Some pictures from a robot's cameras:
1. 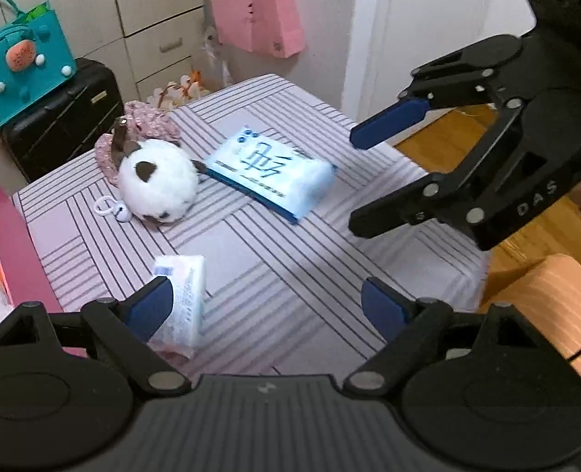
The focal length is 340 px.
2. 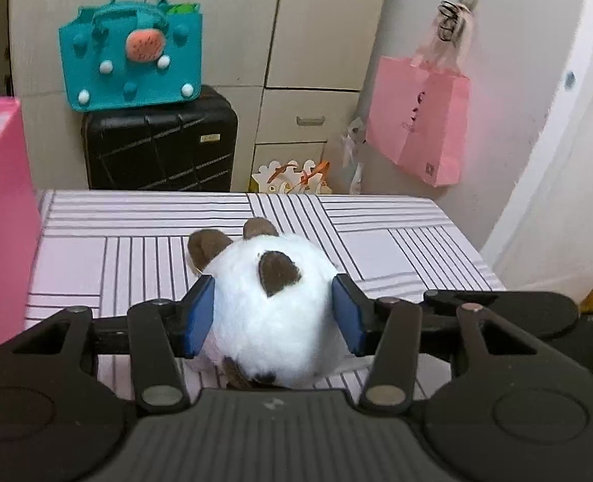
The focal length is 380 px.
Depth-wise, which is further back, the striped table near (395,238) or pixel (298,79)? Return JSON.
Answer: {"value": "pixel (298,79)"}
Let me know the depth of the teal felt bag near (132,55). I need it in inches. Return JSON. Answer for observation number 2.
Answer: {"value_in": 24.5}
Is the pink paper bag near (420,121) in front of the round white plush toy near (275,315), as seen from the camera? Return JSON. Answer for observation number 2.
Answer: {"value": false}
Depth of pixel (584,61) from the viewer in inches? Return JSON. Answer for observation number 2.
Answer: {"value_in": 20.7}
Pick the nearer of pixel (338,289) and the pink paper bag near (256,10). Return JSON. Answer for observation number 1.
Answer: {"value": "pixel (338,289)"}
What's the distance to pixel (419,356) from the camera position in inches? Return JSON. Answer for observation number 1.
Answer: {"value_in": 2.9}
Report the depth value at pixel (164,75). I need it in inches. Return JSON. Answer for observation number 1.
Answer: {"value_in": 44.0}
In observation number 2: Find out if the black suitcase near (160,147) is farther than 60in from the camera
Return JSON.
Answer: {"value": false}
